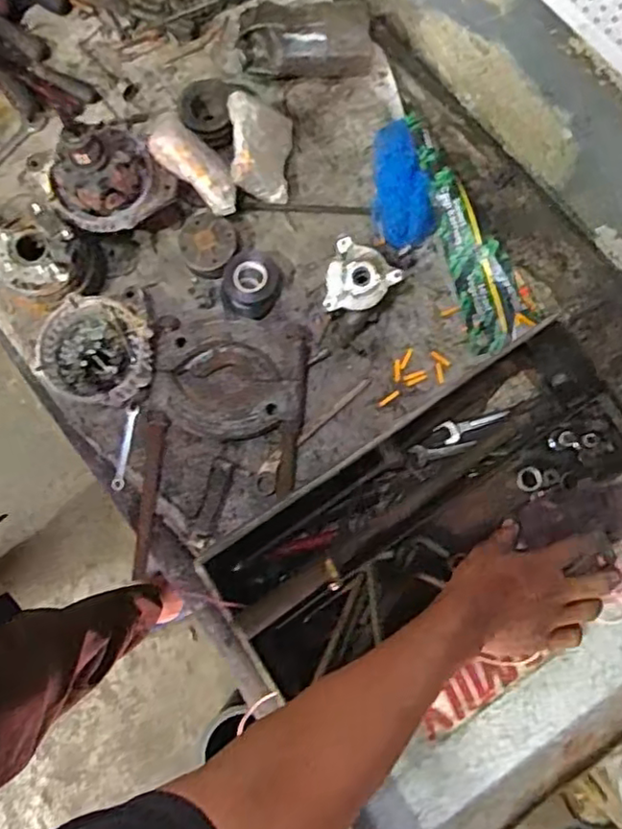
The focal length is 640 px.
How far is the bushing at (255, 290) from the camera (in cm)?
85.7
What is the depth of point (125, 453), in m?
0.834
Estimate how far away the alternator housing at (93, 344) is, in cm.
83.2
